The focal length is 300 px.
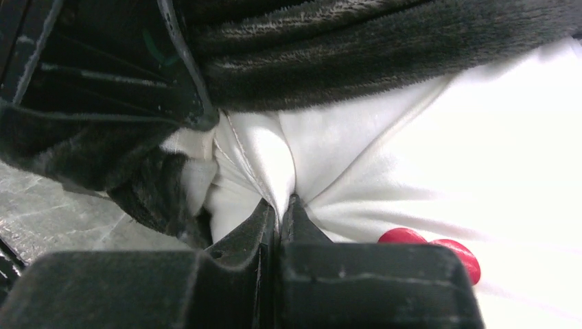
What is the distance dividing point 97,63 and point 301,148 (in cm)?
9.6

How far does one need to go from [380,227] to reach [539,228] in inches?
3.46

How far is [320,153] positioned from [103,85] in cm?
10.2

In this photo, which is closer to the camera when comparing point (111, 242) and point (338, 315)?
point (338, 315)

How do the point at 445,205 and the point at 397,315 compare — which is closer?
the point at 397,315

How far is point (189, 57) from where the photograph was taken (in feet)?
0.402

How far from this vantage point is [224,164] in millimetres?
182

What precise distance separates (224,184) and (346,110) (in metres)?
0.091

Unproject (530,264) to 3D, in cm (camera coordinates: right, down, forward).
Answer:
(12.3, 5.3, 15.5)

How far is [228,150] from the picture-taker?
0.167 m

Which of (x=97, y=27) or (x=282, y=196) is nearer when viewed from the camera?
(x=97, y=27)

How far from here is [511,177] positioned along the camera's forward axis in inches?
6.57

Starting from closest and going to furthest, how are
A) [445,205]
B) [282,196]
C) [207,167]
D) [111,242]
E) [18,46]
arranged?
[18,46] → [282,196] → [445,205] → [207,167] → [111,242]

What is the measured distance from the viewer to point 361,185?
0.160 metres

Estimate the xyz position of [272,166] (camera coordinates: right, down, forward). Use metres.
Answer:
(-0.012, 0.001, 0.145)

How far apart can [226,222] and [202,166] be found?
0.138 ft

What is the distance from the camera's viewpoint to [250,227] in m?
0.096

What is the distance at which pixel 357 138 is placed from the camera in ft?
0.532

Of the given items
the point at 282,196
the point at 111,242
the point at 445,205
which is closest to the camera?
the point at 282,196

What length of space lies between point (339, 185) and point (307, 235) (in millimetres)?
77

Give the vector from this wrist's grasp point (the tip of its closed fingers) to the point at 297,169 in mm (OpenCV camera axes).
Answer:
(6, -15, 8)

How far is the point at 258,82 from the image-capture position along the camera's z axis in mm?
151

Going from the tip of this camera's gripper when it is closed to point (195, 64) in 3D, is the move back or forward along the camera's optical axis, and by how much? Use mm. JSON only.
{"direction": "back", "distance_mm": 22}

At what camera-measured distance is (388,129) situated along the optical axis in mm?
163

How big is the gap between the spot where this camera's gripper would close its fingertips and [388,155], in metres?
0.060

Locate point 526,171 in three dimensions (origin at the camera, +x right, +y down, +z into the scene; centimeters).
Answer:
(13.1, 0.4, 16.8)

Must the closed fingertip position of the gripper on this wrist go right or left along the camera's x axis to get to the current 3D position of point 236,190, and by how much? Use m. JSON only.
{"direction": "left", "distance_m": 0.032}
